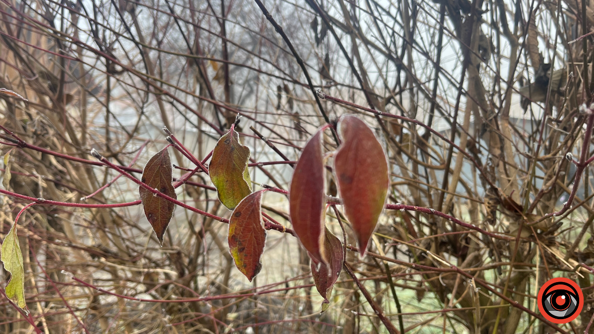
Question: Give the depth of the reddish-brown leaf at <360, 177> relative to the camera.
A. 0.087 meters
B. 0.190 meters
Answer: B

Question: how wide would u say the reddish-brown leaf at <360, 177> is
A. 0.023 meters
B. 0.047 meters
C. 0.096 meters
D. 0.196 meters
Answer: A

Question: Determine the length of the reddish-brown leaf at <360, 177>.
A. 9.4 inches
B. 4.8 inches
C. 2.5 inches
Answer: C

